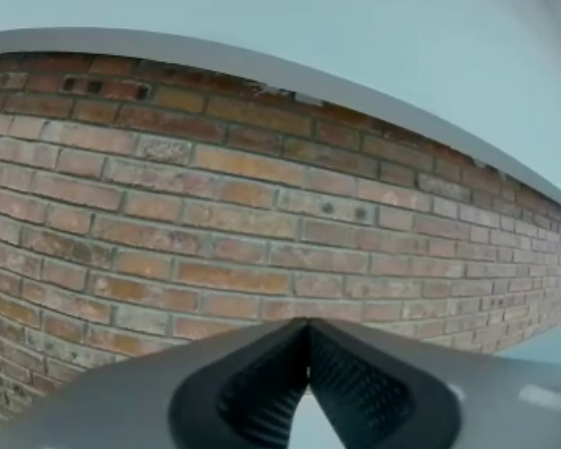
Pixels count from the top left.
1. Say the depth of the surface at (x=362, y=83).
37.2 centimetres
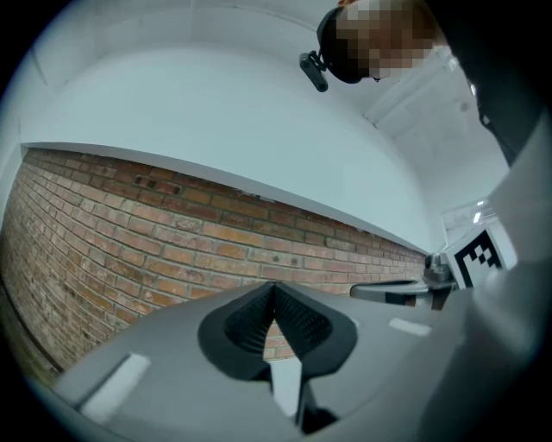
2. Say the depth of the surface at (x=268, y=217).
53.7 centimetres
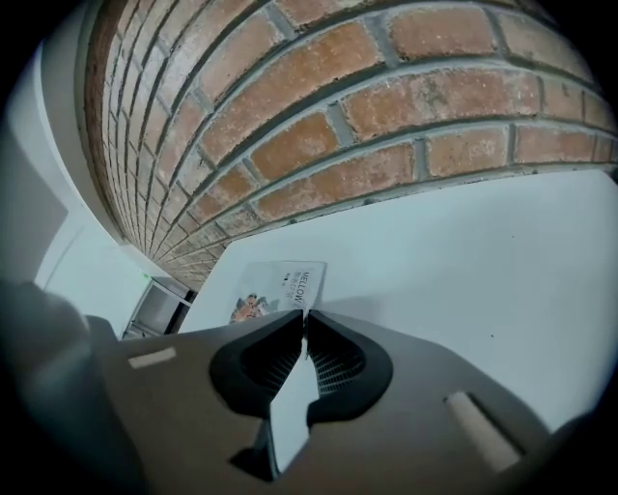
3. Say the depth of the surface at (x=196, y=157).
16.9 centimetres
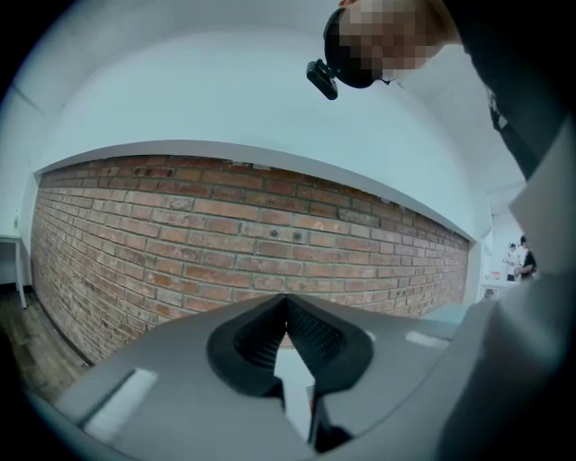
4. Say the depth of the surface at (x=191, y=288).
39.6 centimetres
